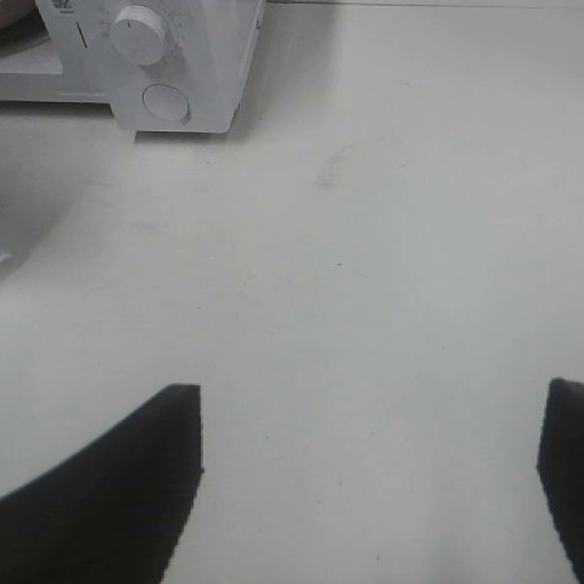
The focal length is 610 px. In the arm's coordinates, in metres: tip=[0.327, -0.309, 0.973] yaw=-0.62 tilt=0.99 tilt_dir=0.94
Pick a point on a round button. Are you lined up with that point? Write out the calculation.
Round button: pixel (166, 102)
Going straight down, the gripper lands: below the picture
Error right in the picture ≈ -0.154 m
Error up in the picture ≈ 0.351 m
Picture right, in the arm's axes = (cos(yaw), sin(yaw)) = (cos(-0.62), sin(-0.62)) = (0.814, -0.581)
Picture up, in the arm's axes = (-sin(yaw), cos(yaw)) = (0.581, 0.814)
Move = error right · picture right + error up · picture up = -0.154 · (0.814, -0.581) + 0.351 · (0.581, 0.814) = (0.079, 0.375) m
New position = tip + move = (0.327, -0.309) + (0.079, 0.375) = (0.406, 0.066) m
Length of the move = √(0.079² + 0.375²) = 0.383 m
Lined up (within 0.02 m)? 0.383 ≥ 0.02, so no
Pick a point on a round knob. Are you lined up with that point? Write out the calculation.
Round knob: pixel (138, 31)
Going straight down, the gripper lands: below the picture
Error right in the picture ≈ -0.153 m
Error up in the picture ≈ 0.338 m
Picture right, in the arm's axes = (cos(yaw), sin(yaw)) = (cos(-0.62), sin(-0.62)) = (0.814, -0.581)
Picture up, in the arm's axes = (-sin(yaw), cos(yaw)) = (0.581, 0.814)
Move = error right · picture right + error up · picture up = -0.153 · (0.814, -0.581) + 0.338 · (0.581, 0.814) = (0.072, 0.364) m
New position = tip + move = (0.327, -0.309) + (0.072, 0.364) = (0.399, 0.055) m
Length of the move = √(0.072² + 0.364²) = 0.371 m
Lined up (within 0.02 m)? 0.371 ≥ 0.02, so no
